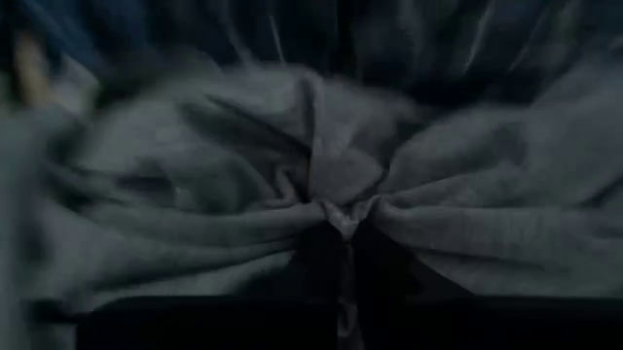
The spot at pixel (314, 261) or the spot at pixel (450, 162), which one's closer?
=> The spot at pixel (314, 261) is in front.
i need the depth for the grey garment @ (340, 212)
No need to be exact.
=> Its depth is about 10 centimetres.
I need the actual distance from the spot at pixel (450, 162) to the grey garment @ (340, 212), not the on-screen one. No need to be exact.
=> 4 centimetres
Say the depth of the spot at pixel (566, 64). No need to be exact.
=> The camera is 11 centimetres from the spot at pixel (566, 64).
Give me the range from the camera to the spot at pixel (330, 101). No need to be exact.
=> Maybe 11 centimetres.
What distance is the spot at pixel (249, 216) from the camera at? No need to be exact.
=> 11 centimetres or so.
the depth at the spot at pixel (604, 219)? No need to be exact.
=> Roughly 10 centimetres from the viewpoint.
